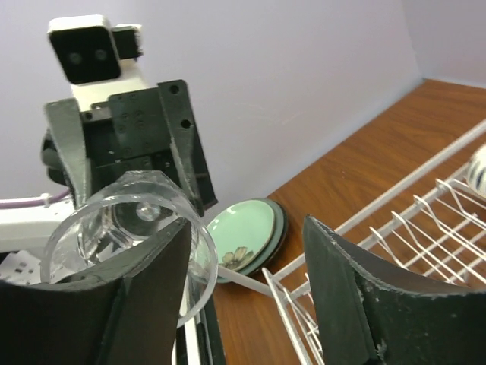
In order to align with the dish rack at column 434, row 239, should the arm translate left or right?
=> Easy: right.
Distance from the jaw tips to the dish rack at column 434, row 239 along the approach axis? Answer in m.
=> About 0.141m along the axis.
